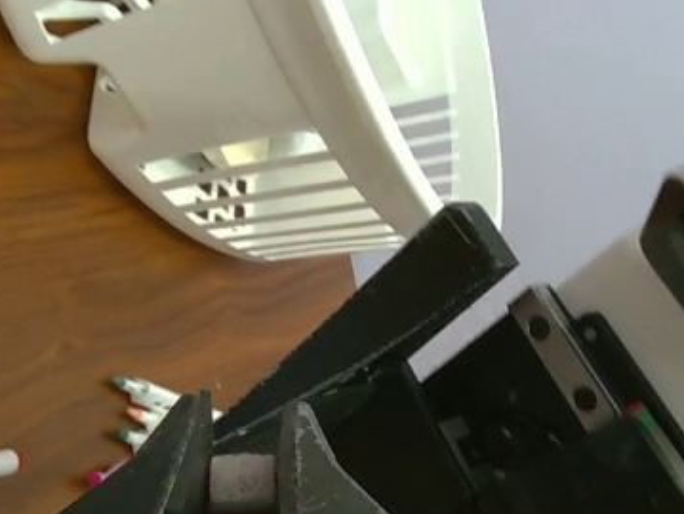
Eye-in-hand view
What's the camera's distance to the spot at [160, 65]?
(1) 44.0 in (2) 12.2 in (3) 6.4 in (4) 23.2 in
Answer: (2) 12.2 in
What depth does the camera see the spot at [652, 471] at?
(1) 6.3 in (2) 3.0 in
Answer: (1) 6.3 in
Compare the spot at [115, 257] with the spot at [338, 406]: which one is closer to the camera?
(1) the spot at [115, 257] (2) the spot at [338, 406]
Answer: (2) the spot at [338, 406]
